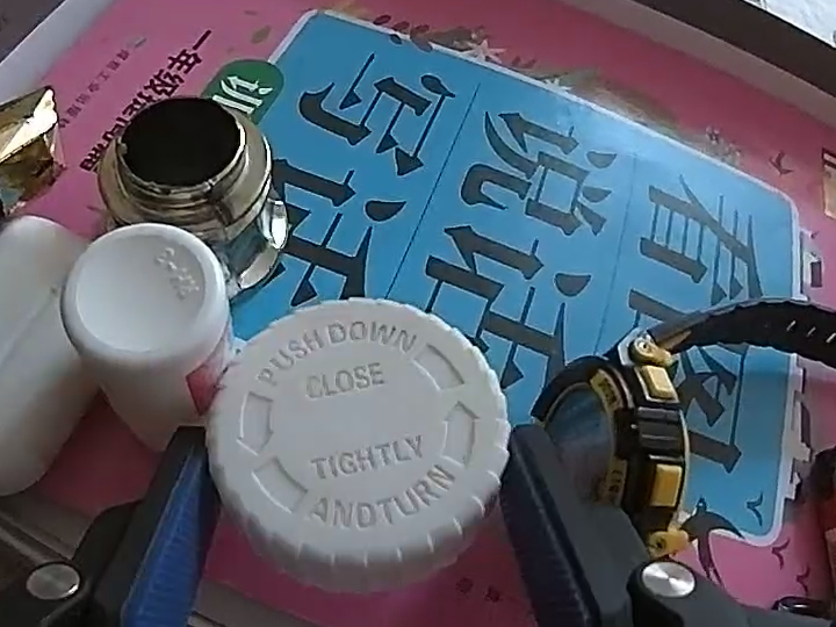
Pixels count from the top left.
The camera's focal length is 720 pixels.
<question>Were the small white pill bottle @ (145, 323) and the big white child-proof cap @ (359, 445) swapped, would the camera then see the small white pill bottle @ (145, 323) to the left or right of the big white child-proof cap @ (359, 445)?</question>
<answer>right</answer>
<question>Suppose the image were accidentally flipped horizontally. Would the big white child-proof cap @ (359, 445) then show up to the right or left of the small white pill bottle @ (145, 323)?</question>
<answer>left</answer>
